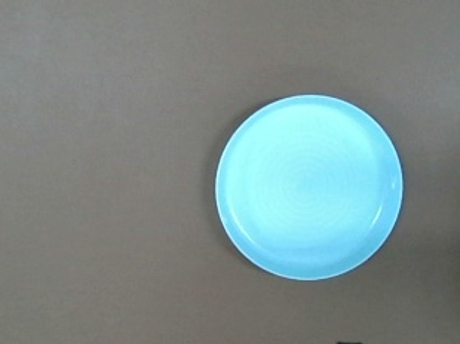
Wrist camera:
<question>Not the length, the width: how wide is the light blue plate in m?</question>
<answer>around 0.186 meters</answer>
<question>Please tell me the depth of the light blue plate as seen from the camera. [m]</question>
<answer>around 0.586 meters</answer>
